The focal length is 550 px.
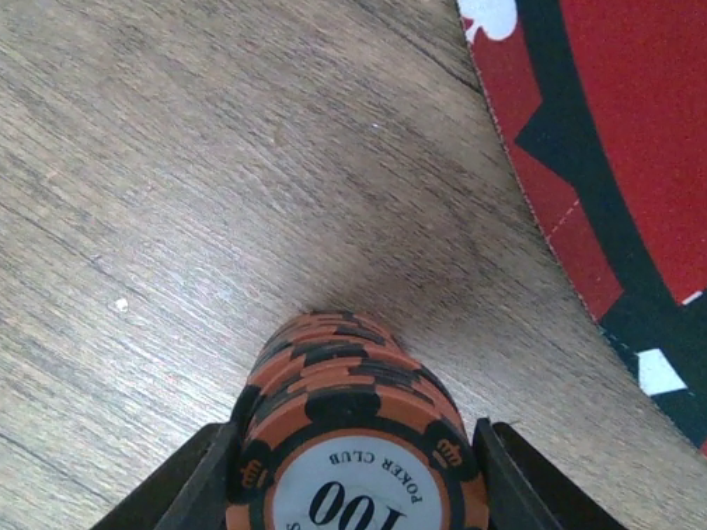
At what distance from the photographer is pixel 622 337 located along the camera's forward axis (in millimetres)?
132

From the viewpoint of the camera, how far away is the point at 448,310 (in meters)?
0.133

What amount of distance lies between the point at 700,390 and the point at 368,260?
0.087 meters

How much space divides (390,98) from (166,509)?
9.5cm

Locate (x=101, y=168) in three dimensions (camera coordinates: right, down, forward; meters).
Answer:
(-0.060, -0.023, 0.128)

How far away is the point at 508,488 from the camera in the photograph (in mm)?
74

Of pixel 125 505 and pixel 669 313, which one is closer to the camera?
pixel 125 505

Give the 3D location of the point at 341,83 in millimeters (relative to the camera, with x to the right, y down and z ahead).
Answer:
(-3, -42, 124)

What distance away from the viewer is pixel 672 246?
12.7 centimetres

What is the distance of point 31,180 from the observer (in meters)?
0.128

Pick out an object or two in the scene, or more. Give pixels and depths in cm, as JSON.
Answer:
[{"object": "wooden table", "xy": [111, 132], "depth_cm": 12.6}, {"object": "round red-and-black mat", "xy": [658, 90], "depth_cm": 12.1}]

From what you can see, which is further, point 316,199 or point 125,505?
point 316,199

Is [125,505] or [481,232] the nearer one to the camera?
[125,505]

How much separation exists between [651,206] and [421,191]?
5.3 centimetres

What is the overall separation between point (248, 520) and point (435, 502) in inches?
1.09

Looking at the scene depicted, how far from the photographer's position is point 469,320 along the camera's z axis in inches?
5.25

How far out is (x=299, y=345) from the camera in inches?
4.12

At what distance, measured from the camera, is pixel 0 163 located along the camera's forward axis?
12.8 centimetres
